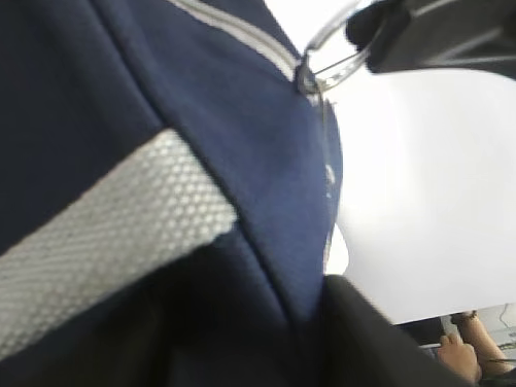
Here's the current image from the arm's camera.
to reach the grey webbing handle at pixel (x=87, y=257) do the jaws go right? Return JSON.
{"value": false}
